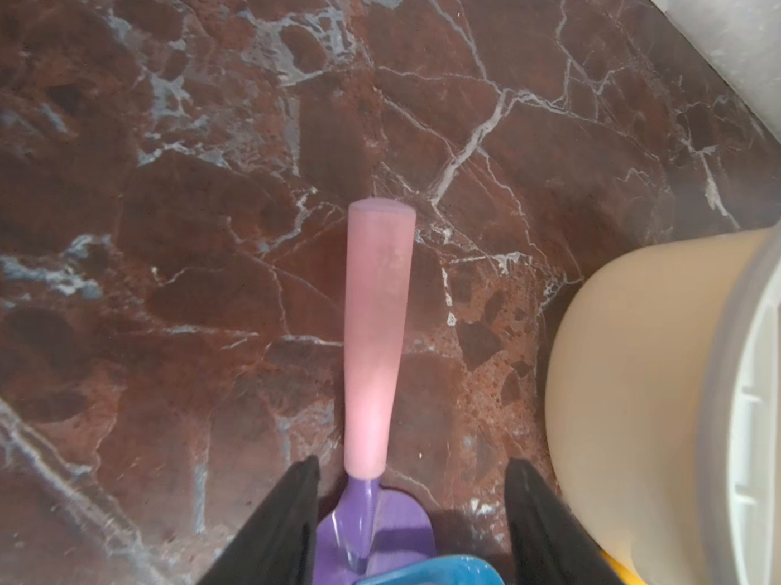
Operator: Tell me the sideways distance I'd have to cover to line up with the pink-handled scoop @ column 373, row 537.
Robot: 1.6 cm left
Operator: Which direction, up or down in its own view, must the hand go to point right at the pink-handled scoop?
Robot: down
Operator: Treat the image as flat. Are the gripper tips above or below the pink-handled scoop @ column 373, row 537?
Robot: above
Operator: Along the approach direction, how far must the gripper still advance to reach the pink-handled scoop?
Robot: 3.4 cm
